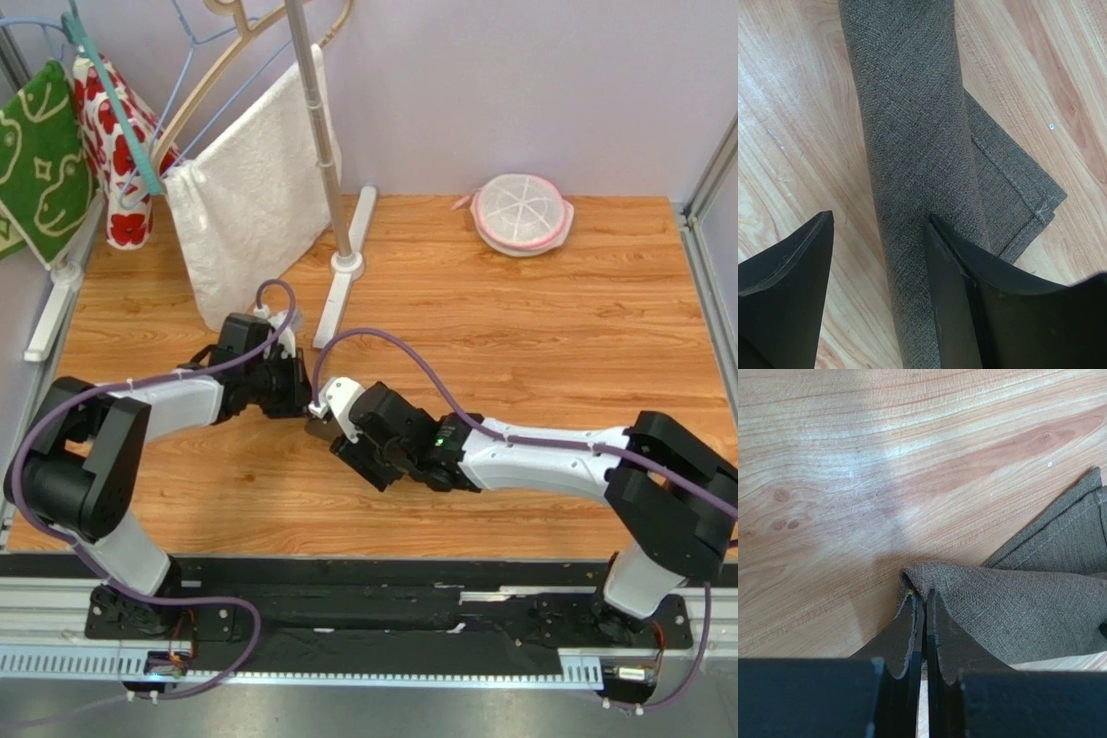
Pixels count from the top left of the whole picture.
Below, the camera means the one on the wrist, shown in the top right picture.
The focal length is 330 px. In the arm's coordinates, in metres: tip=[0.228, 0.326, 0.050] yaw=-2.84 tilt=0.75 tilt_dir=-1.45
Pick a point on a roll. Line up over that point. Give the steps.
Roll: pixel (917, 115)
Going straight down, the gripper lands at: (877, 221)
Error right in the picture ≈ 0.016 m
Error up in the picture ≈ 0.046 m
Picture right, in the arm's axes = (cos(yaw), sin(yaw)) = (cos(-2.84), sin(-2.84)) = (-0.955, -0.297)
Picture up, in the arm's axes = (-sin(yaw), cos(yaw)) = (0.297, -0.955)
Move = error right * picture right + error up * picture up = 0.016 * (-0.955, -0.297) + 0.046 * (0.297, -0.955) = (-0.002, -0.049) m
Target = tip + move = (0.228, 0.326) + (-0.002, -0.049) = (0.226, 0.277) m
Length of the move = sqrt((-0.002)^2 + (-0.049)^2) = 0.049 m
Lined up to begin with (within 0.02 m)? 0.049 >= 0.02, so no
